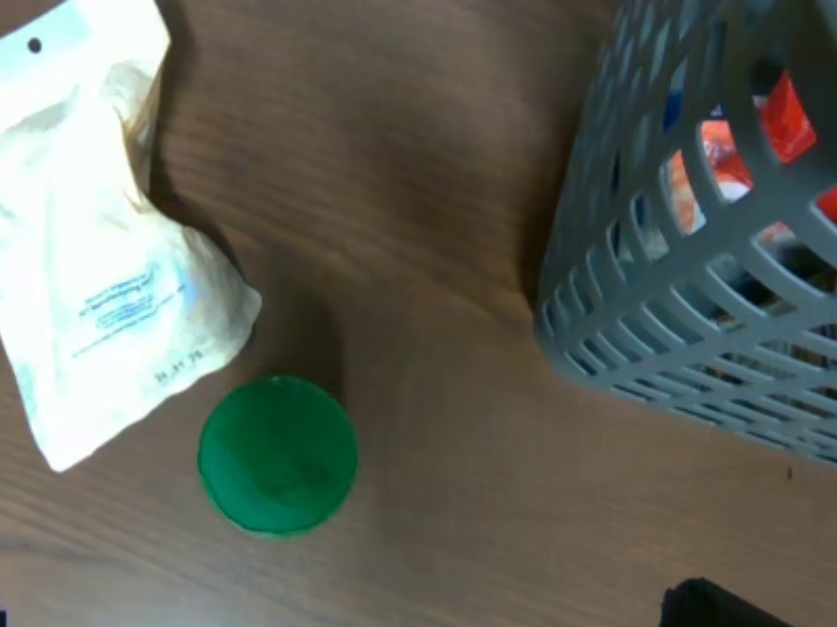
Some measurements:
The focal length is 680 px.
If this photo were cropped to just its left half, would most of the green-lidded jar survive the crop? yes
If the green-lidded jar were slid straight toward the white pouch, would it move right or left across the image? left
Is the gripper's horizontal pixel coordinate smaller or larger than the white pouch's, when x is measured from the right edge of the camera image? smaller
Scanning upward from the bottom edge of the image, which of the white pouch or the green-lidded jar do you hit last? the white pouch
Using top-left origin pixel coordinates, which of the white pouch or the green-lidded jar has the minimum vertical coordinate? the white pouch
